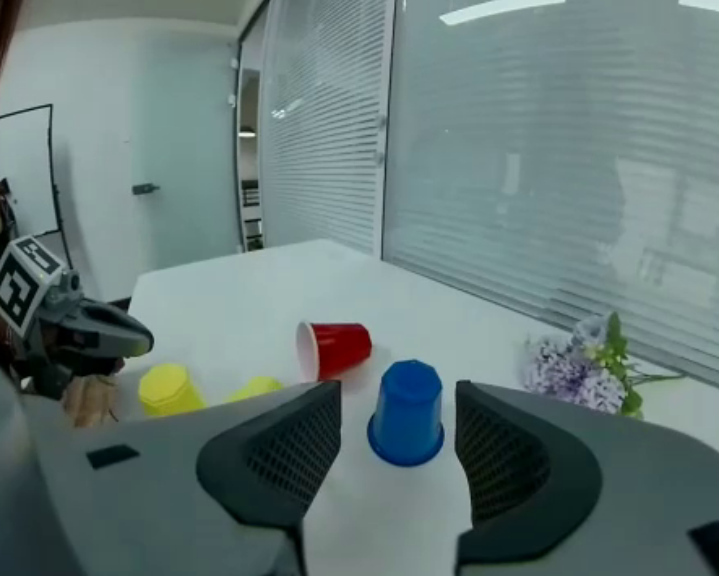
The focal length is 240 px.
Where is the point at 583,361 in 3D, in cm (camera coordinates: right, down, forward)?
(22.1, 8.1, 18.4)

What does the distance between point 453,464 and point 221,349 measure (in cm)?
32.8

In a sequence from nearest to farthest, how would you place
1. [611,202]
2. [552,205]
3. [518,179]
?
[611,202] → [552,205] → [518,179]

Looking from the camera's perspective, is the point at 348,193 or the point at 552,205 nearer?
the point at 552,205

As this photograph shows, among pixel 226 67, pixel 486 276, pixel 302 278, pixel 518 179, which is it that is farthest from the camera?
pixel 226 67

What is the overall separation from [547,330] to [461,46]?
0.585 meters

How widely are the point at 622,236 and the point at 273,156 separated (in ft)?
4.605

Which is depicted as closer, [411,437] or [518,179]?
[411,437]

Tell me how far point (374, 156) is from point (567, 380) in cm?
64.8

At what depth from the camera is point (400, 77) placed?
18.55 inches

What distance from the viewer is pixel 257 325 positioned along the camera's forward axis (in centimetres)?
39.9

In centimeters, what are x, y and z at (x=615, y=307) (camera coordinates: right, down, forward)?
(40.8, 4.4, 27.0)

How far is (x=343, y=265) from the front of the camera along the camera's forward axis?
0.649 metres

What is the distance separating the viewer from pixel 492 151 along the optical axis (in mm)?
370

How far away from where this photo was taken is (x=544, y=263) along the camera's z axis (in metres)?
0.354

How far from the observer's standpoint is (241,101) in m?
1.733

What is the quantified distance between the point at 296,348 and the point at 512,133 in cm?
50.4

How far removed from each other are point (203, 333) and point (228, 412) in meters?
0.380

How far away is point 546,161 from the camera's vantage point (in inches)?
11.83

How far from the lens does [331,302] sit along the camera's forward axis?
0.468 meters

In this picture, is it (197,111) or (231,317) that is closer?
(231,317)

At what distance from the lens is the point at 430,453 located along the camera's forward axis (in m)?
0.195

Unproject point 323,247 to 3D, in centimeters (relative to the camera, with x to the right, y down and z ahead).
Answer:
(-11.8, -13.0, 79.5)
